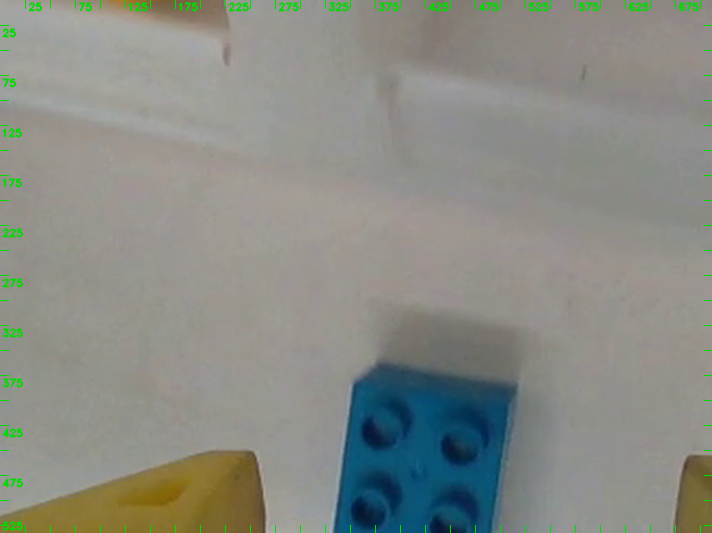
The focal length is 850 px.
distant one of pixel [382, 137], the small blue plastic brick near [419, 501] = the small blue plastic brick near [419, 501]
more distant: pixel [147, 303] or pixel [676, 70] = pixel [147, 303]
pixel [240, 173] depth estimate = 7.8 inches
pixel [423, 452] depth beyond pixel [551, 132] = 1.4 inches
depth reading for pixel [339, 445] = 7.7 inches
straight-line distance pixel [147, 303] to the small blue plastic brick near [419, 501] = 3.1 inches
